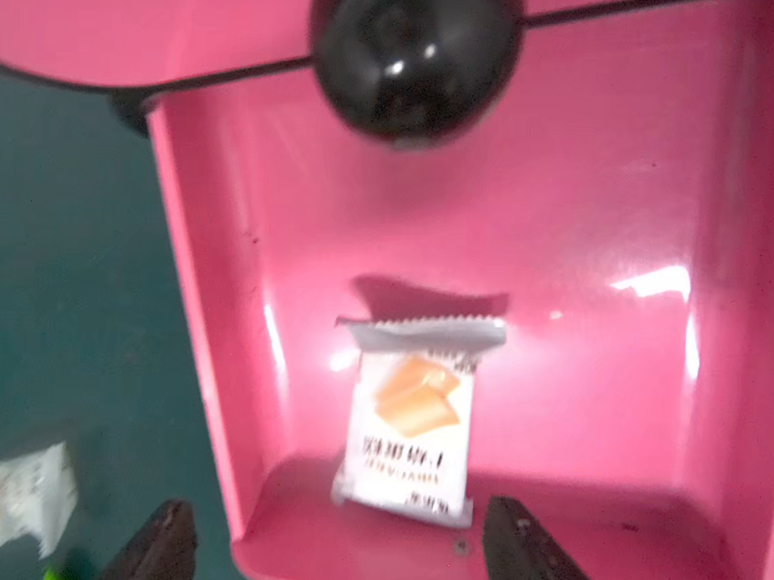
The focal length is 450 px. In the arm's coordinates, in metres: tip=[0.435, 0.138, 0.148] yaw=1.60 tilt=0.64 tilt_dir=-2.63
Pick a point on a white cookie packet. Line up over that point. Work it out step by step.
White cookie packet: pixel (403, 472)
Spot straight below the gripper: (392, 444)
Offset right in the image: about 0.003 m
Offset up in the image: about -0.011 m
Image right, in the arm's axes = (cos(yaw), sin(yaw)) = (cos(1.60), sin(1.60)) = (-0.029, 1.000)
Image up, in the arm's axes = (-sin(yaw), cos(yaw)) = (-1.000, -0.029)
Move = offset right * image right + offset up * image up = 0.003 * (-0.029, 1.000) + (-0.011) * (-1.000, -0.029) = (0.011, 0.003) m
Goal = tip + move = (0.435, 0.138) + (0.011, 0.003) = (0.446, 0.141) m
Length of the move = sqrt(0.011^2 + 0.003^2) = 0.011 m
Lined up before the move (within 0.02 m)? 0.011 < 0.02, so yes
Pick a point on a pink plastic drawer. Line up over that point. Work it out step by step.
Pink plastic drawer: pixel (636, 214)
Spot straight below the gripper: (392, 444)
Offset right in the image: about 0.076 m
Offset up in the image: about 0.072 m
Image right, in the arm's axes = (cos(yaw), sin(yaw)) = (cos(1.60), sin(1.60)) = (-0.029, 1.000)
Image up, in the arm's axes = (-sin(yaw), cos(yaw)) = (-1.000, -0.029)
Move = offset right * image right + offset up * image up = 0.076 * (-0.029, 1.000) + 0.072 * (-1.000, -0.029) = (-0.074, 0.074) m
Goal = tip + move = (0.435, 0.138) + (-0.074, 0.074) = (0.361, 0.212) m
Length of the move = sqrt((-0.074)^2 + 0.074^2) = 0.105 m
Lined up before the move (within 0.02 m)? 0.105 >= 0.02, so no
